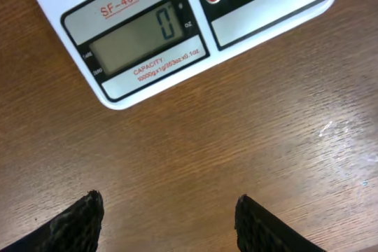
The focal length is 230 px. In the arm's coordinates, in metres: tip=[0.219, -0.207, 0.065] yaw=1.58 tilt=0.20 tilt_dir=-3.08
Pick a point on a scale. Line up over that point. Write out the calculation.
Scale: at (159, 42)
Where the gripper would land: (173, 146)
Gap right in the image ≈ -0.008 m
Gap up in the image ≈ 0.071 m
Image right, in the arm's axes = (cos(yaw), sin(yaw)) = (cos(1.58), sin(1.58)) = (-0.009, 1.000)
Image up, in the arm's axes = (-sin(yaw), cos(yaw)) = (-1.000, -0.009)
Move = gap right · image right + gap up · image up = -0.008 · (-0.009, 1.000) + 0.071 · (-1.000, -0.009) = (-0.071, -0.009) m
New position = tip + move = (0.219, -0.207) + (-0.071, -0.009) = (0.148, -0.216) m
Length of the move = √((-0.071)² + (-0.009)²) = 0.072 m
Lined up before the move (within 0.02 m)? 0.072 ≥ 0.02, so no
